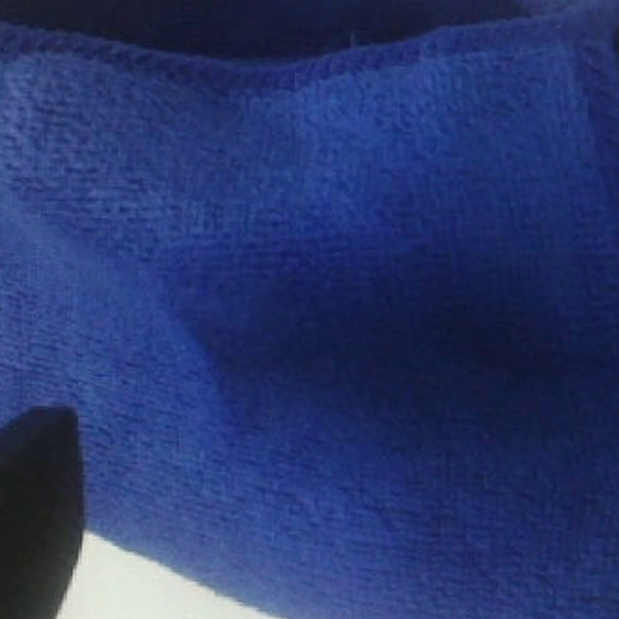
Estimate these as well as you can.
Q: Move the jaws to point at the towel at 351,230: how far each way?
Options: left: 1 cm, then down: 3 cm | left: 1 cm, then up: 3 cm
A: left: 1 cm, then up: 3 cm
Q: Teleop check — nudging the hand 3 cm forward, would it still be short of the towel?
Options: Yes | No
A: No
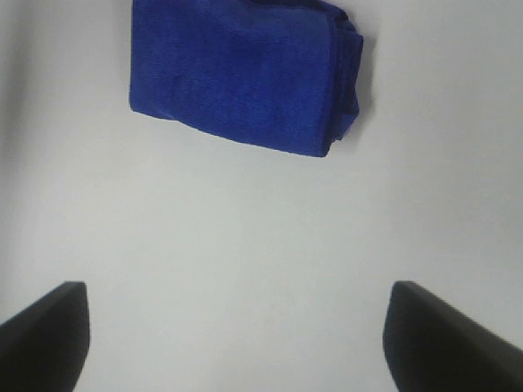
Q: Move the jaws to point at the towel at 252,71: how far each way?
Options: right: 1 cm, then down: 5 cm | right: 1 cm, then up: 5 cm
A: right: 1 cm, then up: 5 cm
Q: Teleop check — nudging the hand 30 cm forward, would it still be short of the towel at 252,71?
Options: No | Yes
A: No
